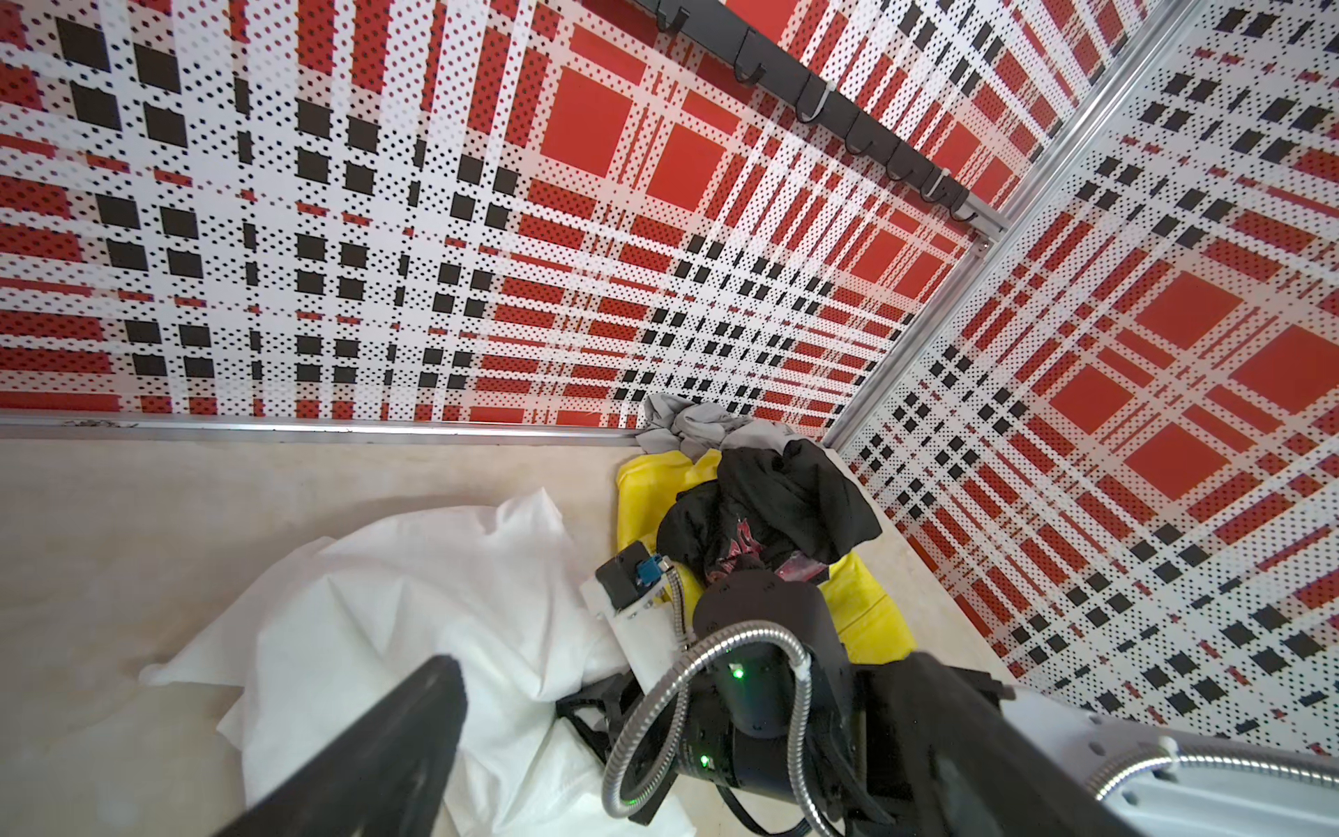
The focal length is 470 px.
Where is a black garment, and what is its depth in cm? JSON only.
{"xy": [778, 503], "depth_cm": 49.0}
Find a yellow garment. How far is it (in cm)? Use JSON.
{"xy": [657, 475], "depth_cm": 62.1}
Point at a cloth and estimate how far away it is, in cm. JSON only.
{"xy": [532, 637], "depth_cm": 33.4}
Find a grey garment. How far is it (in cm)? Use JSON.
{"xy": [685, 425], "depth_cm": 70.8}
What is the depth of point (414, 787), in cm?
8.1
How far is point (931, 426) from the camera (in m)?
0.849
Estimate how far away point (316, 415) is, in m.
0.513
